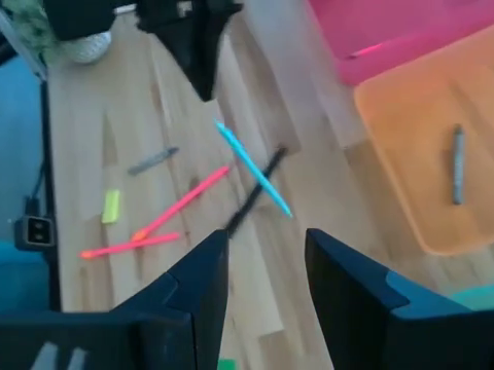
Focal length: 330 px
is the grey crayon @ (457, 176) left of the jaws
No.
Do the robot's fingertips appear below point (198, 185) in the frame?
Yes.
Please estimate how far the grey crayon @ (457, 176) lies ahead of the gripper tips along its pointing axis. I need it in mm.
232 mm.
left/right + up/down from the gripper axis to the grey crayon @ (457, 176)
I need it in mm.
216 mm to the right; 56 mm down.
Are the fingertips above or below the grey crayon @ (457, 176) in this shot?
Below.
